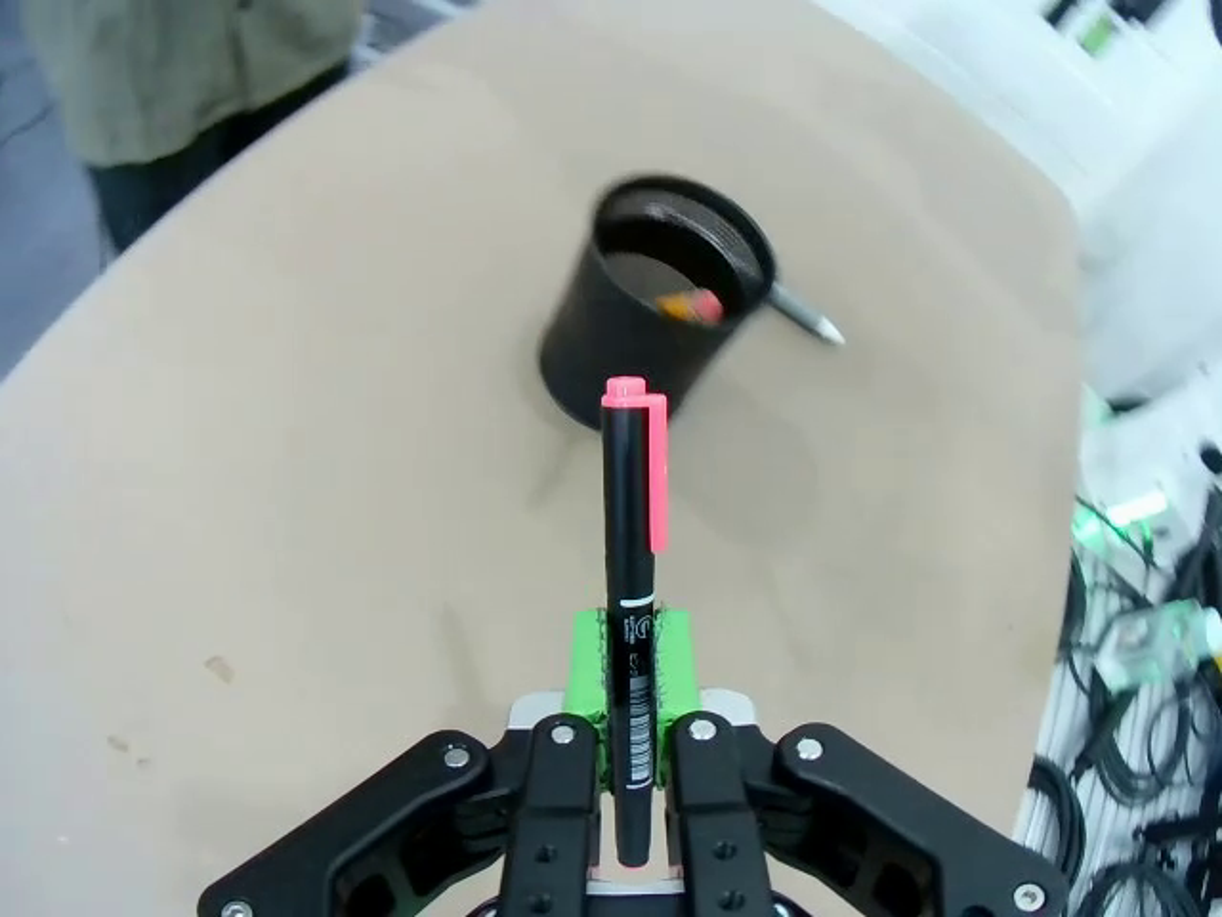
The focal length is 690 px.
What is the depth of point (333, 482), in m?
0.285
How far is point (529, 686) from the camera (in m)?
0.276
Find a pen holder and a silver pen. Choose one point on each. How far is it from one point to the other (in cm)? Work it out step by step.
Pen holder: pixel (669, 234), depth ~ 29.6 cm
Silver pen: pixel (799, 319), depth ~ 39.8 cm
Difference across the image ~ 8.8 cm
Depth difference = 39.8 - 29.6 = 10.2 cm
Straight-line distance = sqrt(difference across the image**2 + depth difference**2) = sqrt(8.8**2 + 10.2**2) = 13.5 cm
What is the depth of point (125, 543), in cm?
24.4
